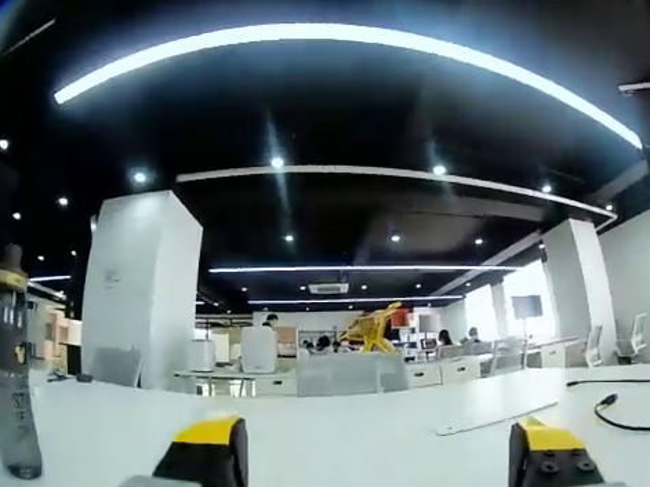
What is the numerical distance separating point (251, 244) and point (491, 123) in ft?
13.304

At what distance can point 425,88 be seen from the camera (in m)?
2.181

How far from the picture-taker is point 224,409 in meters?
0.731

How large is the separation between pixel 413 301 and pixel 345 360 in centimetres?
507.2

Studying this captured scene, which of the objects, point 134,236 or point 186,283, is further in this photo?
point 186,283

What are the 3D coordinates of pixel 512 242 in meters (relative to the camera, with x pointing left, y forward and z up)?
(-3.630, 4.881, 0.128)

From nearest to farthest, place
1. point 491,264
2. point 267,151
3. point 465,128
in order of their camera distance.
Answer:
point 465,128 < point 267,151 < point 491,264

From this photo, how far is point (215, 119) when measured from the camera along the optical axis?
2.525 meters

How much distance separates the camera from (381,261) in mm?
5745

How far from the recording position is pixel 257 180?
3436mm

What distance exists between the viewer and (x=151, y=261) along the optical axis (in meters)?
2.470

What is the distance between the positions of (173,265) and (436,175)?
2.953 m

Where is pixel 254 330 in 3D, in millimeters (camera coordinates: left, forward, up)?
(615, 2363, -715)

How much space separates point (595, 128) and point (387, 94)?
237.3cm

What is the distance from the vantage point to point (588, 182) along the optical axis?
282.1 cm

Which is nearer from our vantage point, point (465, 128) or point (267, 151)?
point (465, 128)

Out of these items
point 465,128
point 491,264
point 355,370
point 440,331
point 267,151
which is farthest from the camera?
point 491,264

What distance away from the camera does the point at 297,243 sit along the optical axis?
16.321ft

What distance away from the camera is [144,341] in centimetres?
220.1

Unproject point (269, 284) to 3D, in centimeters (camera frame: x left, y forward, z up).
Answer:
(113.0, 583.7, -81.2)

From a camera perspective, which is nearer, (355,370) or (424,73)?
(355,370)

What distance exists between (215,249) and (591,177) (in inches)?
240.36

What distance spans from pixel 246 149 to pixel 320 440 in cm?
297.8
